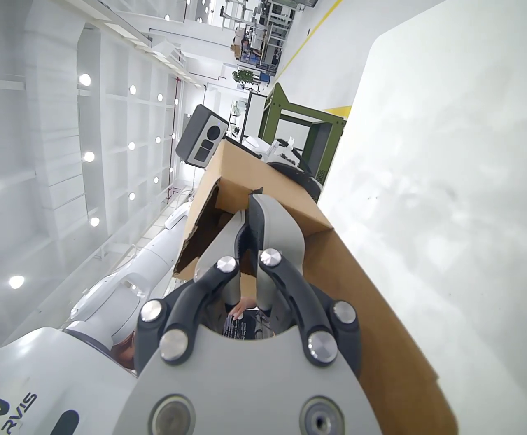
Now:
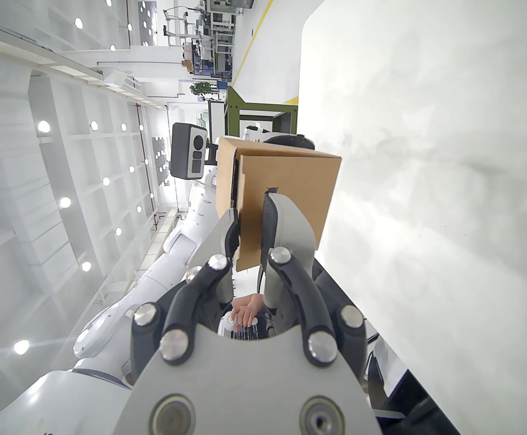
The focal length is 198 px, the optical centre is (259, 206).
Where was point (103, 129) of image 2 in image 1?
[140, 95]
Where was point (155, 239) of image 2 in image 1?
[164, 212]
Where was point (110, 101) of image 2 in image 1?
[153, 69]
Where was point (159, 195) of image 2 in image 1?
[178, 171]
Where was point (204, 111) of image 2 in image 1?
[240, 99]
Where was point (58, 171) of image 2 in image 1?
[89, 125]
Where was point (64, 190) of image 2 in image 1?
[90, 145]
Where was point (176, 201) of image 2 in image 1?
[192, 181]
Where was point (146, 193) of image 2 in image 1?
[166, 166]
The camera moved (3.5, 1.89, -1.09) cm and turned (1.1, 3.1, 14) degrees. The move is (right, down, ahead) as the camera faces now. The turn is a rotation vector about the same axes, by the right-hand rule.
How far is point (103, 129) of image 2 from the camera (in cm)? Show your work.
Match in image 1: (140, 95)
Lens distortion: too large to triangulate
Depth ≈ 439.1 cm
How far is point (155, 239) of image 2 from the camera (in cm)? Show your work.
Match in image 1: (164, 212)
Lens distortion: small
Without the rotation = (164, 212) rotated by (-1.1, -3.1, -14) degrees = (155, 241)
Parallax in y = 241 − 239 = 2 px, too small to triangulate
Depth ≈ 593.0 cm
